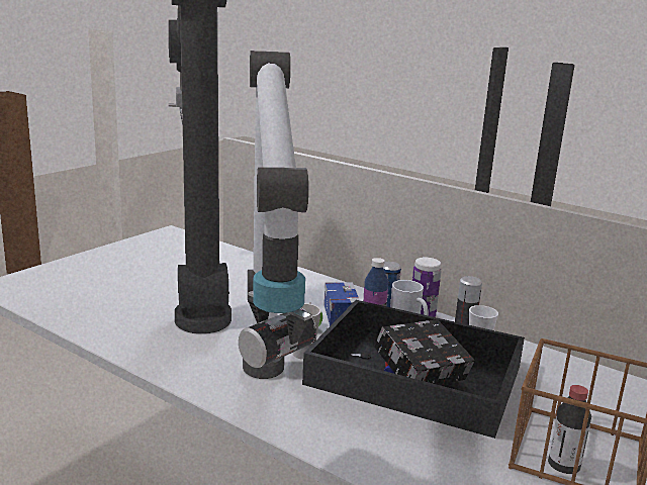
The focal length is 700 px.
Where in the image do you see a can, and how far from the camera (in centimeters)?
(467,297), 168.5 centimeters

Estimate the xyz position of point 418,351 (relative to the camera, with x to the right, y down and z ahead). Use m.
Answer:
(0.193, 0.221, 1.425)

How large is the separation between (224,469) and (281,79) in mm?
1597

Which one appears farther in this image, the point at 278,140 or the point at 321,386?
the point at 321,386

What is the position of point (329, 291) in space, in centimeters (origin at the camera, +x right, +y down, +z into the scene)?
(1.4, 12.3, 175.6)

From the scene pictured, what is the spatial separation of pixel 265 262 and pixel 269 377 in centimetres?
45.8

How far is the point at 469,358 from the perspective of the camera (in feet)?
4.765

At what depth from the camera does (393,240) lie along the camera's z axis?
217.5 cm

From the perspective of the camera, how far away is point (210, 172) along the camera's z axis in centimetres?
157.1

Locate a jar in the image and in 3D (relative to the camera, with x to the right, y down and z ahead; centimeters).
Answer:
[429,282], at (26.2, 9.9, 173.4)

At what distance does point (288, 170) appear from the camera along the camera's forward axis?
105.0 cm

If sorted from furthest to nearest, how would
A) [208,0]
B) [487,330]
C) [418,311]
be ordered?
1. [418,311]
2. [487,330]
3. [208,0]

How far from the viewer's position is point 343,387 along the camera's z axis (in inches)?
55.83

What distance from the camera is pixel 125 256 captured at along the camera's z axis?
2083 mm

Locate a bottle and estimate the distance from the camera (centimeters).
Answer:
[569,432], 120.1 centimeters

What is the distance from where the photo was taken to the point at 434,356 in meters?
1.425

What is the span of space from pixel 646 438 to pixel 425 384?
393mm

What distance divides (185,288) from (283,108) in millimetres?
590

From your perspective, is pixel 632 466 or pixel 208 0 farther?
pixel 208 0

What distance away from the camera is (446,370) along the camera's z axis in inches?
55.94
